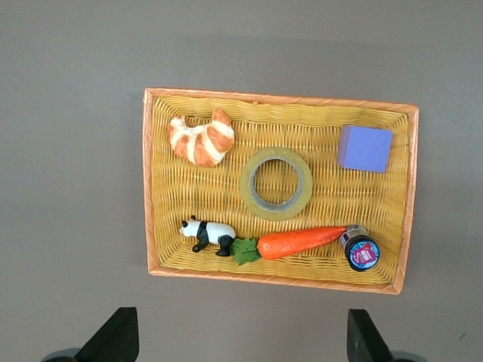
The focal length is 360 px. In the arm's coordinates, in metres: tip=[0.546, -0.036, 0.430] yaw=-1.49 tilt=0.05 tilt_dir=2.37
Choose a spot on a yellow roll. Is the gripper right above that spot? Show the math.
Yellow roll: pixel (273, 212)
Going straight down, the gripper lands at: (269, 203)
Offset right in the picture ≈ 0.007 m
Offset up in the picture ≈ -0.011 m
Picture right, in the arm's axes = (cos(yaw), sin(yaw)) = (cos(-1.49), sin(-1.49)) = (0.081, -0.997)
Picture up, in the arm's axes = (-sin(yaw), cos(yaw)) = (0.997, 0.081)
Move = offset right × picture right + offset up × picture up = 0.007 × (0.081, -0.997) + (-0.011) × (0.997, 0.081) = (-0.010, -0.008) m
Target = tip + move = (0.546, -0.036) + (-0.010, -0.008) = (0.536, -0.044) m
Length of the move = √((-0.010)² + (-0.008)²) = 0.013 m
Lined up (within 0.02 m)? 0.013 < 0.02, so yes
